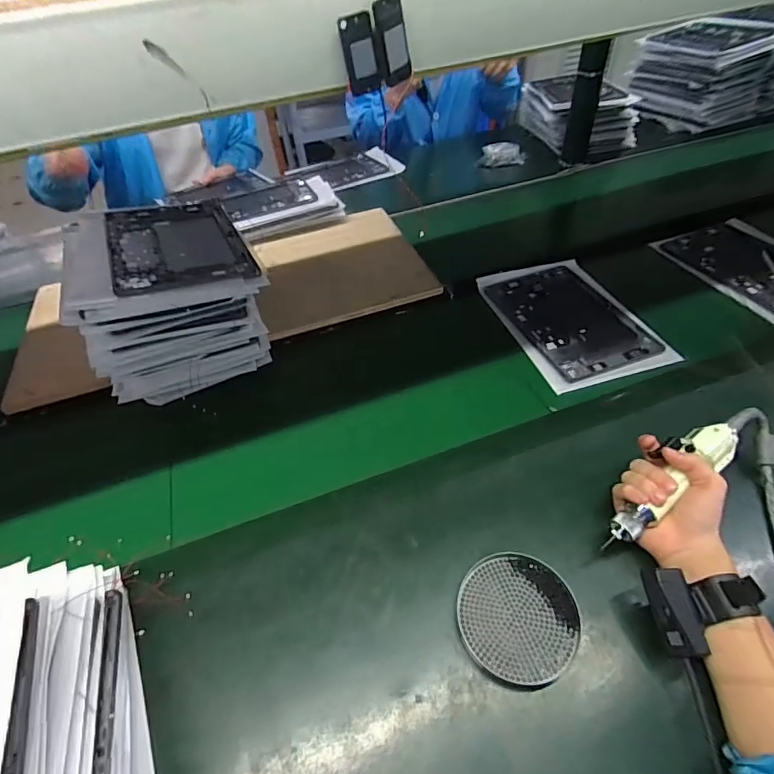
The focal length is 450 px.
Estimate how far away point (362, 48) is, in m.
0.248
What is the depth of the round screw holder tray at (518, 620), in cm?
44.9
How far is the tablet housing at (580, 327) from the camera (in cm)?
72.8
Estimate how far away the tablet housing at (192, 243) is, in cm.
65.0
